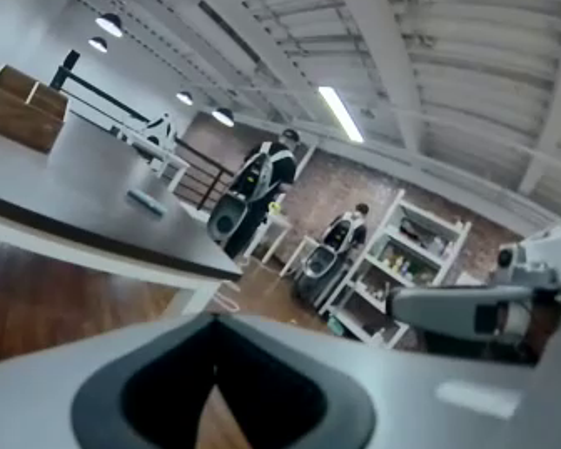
Prompt: Estimate how far the spot at pixel x=361, y=102 lies from the spot at pixel x=331, y=129 in the physical scene. I need it in feet. Roughly is fine. Say it as you would aloud.
Response: three feet

Prompt: Along the viewing direction, how far away is the spot at pixel x=404, y=69, in feet? Roughly is fine. Say it as you would aloud.
Response: eight feet

Prompt: How far does the spot at pixel x=25, y=132 sit from the spot at pixel x=35, y=309, in feet? Roughly is fine. Say it as you would aloud.
Response: three feet

Prompt: What's the length of the vector from the spot at pixel x=264, y=281 to the spot at pixel x=404, y=69, in feet? Roughly is fine. Say it as you would aloud.
Response: nine feet

Prompt: How much distance separates the camera from the spot at pixel x=242, y=15, in feet? Roughly is fine. Say it as you would aloud.
Response: eight feet

